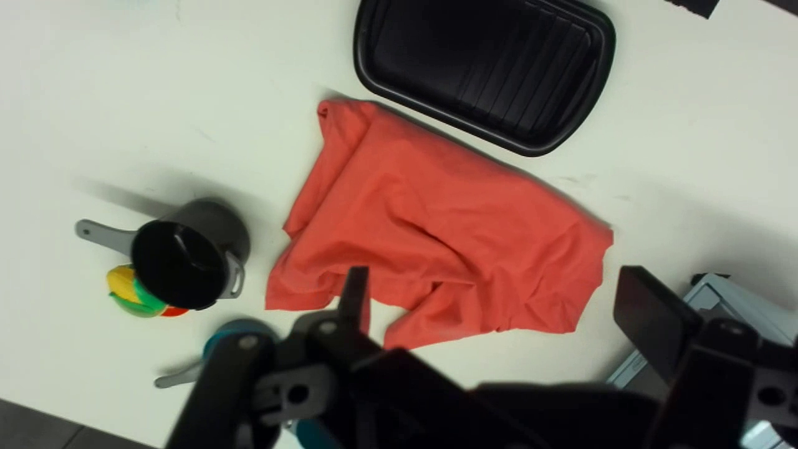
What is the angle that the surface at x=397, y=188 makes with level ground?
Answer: 4 deg
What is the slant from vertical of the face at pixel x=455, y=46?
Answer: 89 deg
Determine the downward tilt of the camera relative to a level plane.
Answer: 64 deg
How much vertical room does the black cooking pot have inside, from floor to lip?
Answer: 76 mm
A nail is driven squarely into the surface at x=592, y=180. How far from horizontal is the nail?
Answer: 90 deg
